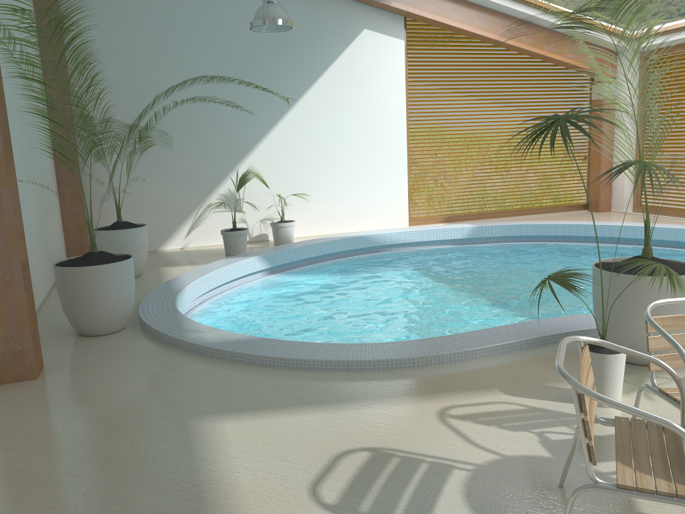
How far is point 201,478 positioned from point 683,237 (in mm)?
8631

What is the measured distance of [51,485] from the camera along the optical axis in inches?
112

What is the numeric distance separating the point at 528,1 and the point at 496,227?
12.7 ft

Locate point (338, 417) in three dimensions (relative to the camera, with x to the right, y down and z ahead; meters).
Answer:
(-0.02, 0.93, 3.43)

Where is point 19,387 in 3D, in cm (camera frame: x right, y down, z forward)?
(-223, 90, 410)

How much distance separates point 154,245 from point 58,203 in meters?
1.55

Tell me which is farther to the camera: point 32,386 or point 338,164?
point 338,164

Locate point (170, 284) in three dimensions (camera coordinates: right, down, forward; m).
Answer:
(-1.95, 0.31, 6.73)

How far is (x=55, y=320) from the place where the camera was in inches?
225

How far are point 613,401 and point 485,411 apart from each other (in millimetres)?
1530

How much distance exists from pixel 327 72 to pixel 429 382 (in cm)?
722

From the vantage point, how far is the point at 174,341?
15.8 ft

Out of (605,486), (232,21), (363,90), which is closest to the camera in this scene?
(605,486)

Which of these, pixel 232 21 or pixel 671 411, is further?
pixel 232 21

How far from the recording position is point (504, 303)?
6.58m

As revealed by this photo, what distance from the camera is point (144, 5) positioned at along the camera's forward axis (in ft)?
29.0

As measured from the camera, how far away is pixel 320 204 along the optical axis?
1023 centimetres

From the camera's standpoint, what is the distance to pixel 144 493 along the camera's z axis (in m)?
2.75

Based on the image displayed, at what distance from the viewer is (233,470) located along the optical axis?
291 cm

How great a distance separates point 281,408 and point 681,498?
86.8 inches

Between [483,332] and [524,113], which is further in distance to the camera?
[524,113]

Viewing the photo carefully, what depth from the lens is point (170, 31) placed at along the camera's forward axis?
902cm

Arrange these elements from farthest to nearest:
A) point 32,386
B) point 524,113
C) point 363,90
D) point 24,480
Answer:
point 524,113 → point 363,90 → point 32,386 → point 24,480
